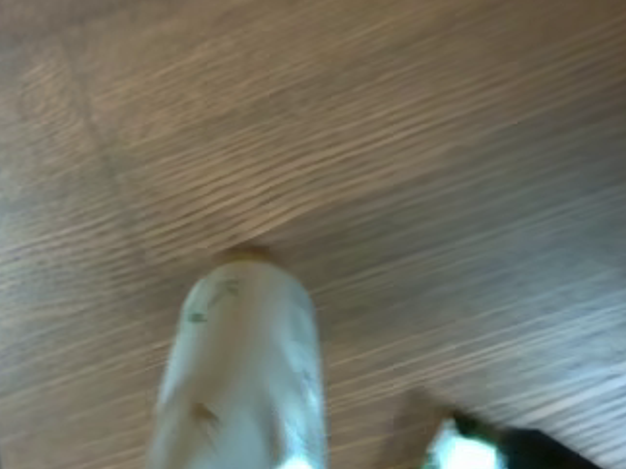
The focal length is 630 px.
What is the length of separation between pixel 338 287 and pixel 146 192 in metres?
0.089

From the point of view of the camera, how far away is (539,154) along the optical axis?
0.264m

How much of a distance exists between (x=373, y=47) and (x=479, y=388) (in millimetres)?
153

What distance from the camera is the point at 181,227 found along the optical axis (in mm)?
257

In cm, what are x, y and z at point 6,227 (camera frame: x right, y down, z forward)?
(-12.7, -0.3, 25.0)

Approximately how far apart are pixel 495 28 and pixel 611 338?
14.2 cm

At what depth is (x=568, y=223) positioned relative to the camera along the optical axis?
271 millimetres

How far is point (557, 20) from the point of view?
0.835 ft

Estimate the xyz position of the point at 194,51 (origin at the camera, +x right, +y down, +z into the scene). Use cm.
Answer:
(-4.7, -7.2, 24.4)

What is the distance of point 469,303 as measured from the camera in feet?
0.899

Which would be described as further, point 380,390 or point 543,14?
point 380,390

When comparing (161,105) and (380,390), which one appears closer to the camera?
(161,105)

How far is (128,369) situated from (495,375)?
0.521 feet

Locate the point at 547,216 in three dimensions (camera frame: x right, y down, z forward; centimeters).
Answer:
(9.7, -0.8, 27.0)

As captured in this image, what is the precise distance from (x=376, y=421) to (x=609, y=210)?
0.133 metres

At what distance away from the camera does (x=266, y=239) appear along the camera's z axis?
261 mm

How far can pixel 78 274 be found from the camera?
257 millimetres

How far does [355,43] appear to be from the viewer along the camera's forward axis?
0.249 meters

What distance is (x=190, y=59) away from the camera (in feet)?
0.802

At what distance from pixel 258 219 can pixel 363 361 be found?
77 millimetres
